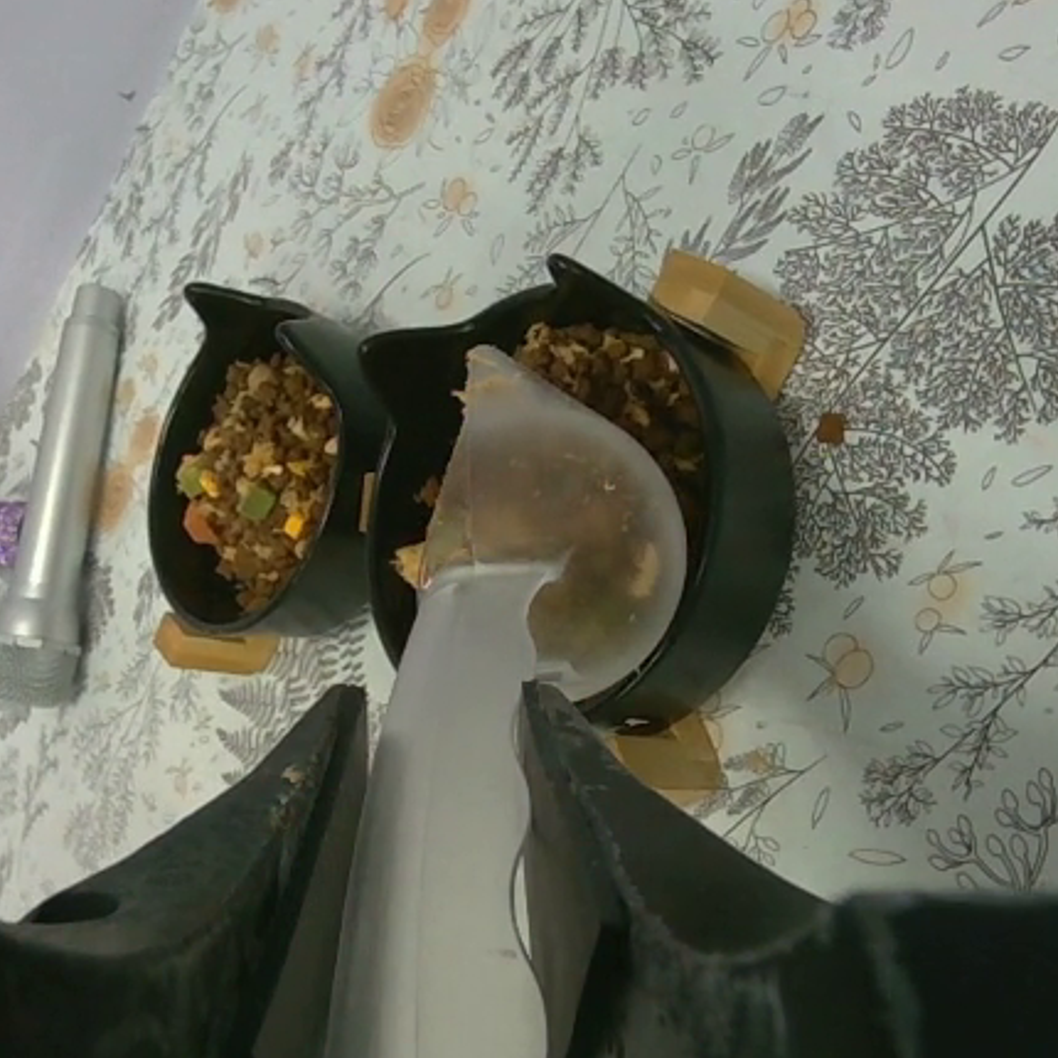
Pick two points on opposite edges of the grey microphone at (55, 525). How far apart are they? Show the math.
Actual size ≈ 23.4 cm
Edges: (26, 703), (95, 285)
Size in pixels = √((95 − 26)² + (703 − 285)²) = 424 px
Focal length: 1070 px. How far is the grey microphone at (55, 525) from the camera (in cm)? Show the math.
Distance from the camera = focal length × actual size ÷ size in pixels = 1070 × 23.4 ÷ 424 = 59.1 cm
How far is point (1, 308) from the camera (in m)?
0.696
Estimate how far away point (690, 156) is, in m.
0.338
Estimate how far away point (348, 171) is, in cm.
47.3
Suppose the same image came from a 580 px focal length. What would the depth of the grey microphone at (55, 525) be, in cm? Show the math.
Distance from the camera = focal length × actual size ÷ size in pixels = 580 × 23.4 ÷ 424 = 32.0 cm
